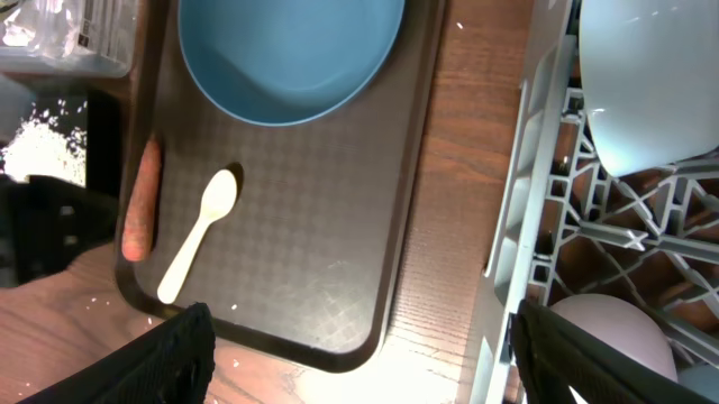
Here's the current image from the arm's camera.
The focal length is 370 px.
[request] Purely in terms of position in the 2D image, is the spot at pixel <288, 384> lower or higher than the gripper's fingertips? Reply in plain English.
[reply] In the 2D image, the spot at pixel <288, 384> appears lower than the gripper's fingertips.
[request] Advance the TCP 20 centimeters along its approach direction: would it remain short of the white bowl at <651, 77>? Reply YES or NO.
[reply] NO
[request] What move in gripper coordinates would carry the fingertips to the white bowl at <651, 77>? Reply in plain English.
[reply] The TCP reaches the white bowl at <651, 77> after a tool-frame translation of 140 millimeters to the right, 53 millimeters up and 109 millimeters forward.
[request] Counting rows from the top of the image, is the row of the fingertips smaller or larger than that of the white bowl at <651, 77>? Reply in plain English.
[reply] The row number is larger for the fingertips.
